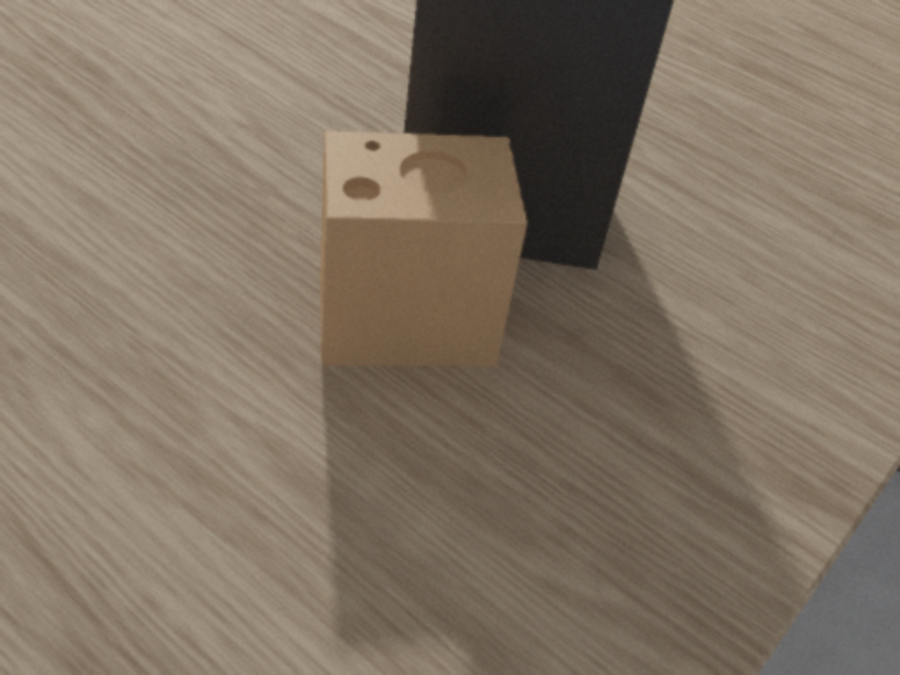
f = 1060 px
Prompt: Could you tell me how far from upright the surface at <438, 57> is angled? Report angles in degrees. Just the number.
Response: 0

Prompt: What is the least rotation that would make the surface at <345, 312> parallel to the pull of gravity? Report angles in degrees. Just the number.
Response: 0

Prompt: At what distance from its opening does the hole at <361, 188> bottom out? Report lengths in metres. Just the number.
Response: 0.004

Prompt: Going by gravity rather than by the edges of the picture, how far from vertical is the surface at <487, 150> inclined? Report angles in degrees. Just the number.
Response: 90

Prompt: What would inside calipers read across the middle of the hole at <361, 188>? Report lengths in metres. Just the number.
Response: 0.013

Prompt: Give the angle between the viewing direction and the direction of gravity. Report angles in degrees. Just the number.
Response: 44

